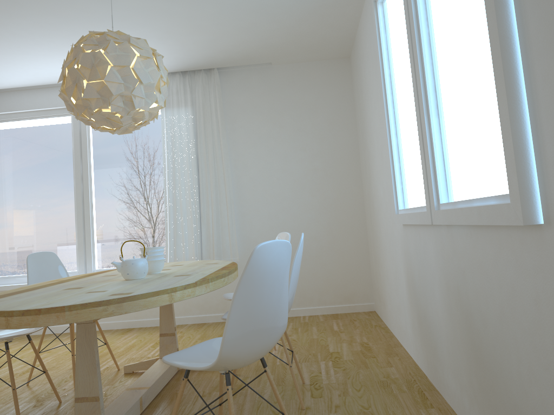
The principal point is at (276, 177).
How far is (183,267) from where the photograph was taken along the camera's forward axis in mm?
3161

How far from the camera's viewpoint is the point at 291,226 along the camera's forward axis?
16.6 feet

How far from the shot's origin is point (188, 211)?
199 inches

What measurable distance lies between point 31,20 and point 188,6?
1235 millimetres

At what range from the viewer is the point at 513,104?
4.36ft

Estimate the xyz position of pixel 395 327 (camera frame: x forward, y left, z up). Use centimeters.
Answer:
(379, -94, -119)

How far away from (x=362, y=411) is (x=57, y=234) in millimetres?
4126

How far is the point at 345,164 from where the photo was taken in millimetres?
5102

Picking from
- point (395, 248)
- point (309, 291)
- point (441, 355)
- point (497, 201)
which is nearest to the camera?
point (497, 201)

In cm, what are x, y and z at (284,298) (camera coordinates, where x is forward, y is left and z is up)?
(191, -3, -48)

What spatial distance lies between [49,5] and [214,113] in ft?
6.61

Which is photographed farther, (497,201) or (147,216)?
(147,216)

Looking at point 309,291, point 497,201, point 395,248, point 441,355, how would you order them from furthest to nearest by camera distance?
point 309,291, point 395,248, point 441,355, point 497,201

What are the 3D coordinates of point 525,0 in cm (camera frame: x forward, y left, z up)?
(127, -66, 47)

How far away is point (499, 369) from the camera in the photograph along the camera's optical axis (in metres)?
1.69

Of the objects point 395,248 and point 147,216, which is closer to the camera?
point 395,248

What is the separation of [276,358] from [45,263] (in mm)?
1861

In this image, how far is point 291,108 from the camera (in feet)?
17.0

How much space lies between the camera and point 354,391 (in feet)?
8.76

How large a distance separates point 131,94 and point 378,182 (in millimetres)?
2165

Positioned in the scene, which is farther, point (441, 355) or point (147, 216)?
point (147, 216)

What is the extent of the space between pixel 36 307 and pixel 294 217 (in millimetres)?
3492

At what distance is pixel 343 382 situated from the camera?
284cm
